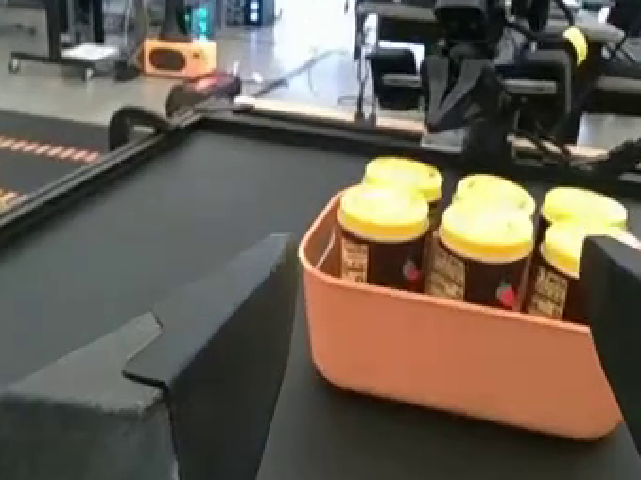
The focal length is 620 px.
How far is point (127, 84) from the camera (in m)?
4.123
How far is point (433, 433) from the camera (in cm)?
32.9
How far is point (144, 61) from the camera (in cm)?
429.0
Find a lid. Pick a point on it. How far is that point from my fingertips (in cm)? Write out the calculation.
Where the fingertips would meet: pixel (438, 272), depth ≈ 11.0 cm
Lid: pixel (382, 212), depth ≈ 32.6 cm
Forward = object depth − fingertip depth = 32.6 − 11.0 = 21.6 cm
Right of the fingertips ≈ -0.9 cm
Down from the fingertips ≈ 0.6 cm
Distance = √(forward² + right² + down²) = √(21.6² + (-0.9)² + 0.6²) = 21.6 cm
